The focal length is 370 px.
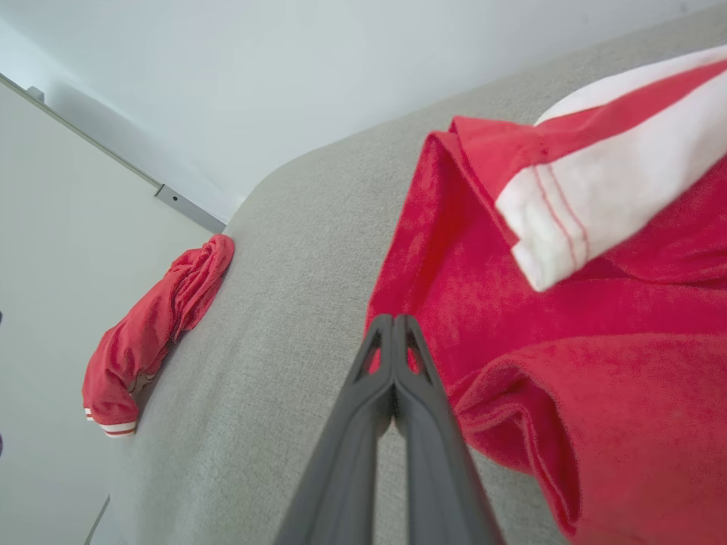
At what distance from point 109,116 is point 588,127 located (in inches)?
49.89

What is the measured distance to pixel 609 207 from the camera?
0.090 m

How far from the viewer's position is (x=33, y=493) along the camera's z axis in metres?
0.896

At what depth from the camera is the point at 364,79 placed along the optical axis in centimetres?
58.4

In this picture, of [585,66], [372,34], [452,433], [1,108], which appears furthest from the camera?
[1,108]

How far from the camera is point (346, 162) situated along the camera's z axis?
389 mm

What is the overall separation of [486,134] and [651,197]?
47mm

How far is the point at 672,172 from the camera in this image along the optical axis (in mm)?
88

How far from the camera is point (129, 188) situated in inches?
40.58

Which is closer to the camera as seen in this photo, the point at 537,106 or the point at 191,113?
the point at 537,106

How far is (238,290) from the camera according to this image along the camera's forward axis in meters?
0.373

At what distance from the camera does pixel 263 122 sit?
798mm

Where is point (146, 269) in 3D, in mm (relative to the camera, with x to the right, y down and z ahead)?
(-592, -9, 1066)

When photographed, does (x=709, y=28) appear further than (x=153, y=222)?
No

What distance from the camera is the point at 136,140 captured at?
1114 mm

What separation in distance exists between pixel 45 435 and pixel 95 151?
0.702m

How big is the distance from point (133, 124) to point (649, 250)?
1227 mm

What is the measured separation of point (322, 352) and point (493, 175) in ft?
0.547

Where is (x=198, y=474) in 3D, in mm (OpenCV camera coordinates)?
(-116, 143, 271)

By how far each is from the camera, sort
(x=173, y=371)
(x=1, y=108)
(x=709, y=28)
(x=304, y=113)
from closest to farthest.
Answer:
1. (x=709, y=28)
2. (x=173, y=371)
3. (x=304, y=113)
4. (x=1, y=108)

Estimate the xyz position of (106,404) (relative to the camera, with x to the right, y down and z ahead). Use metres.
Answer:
(-0.252, 0.130, 0.382)

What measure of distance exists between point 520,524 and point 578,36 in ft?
1.597

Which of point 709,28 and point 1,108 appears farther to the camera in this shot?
point 1,108
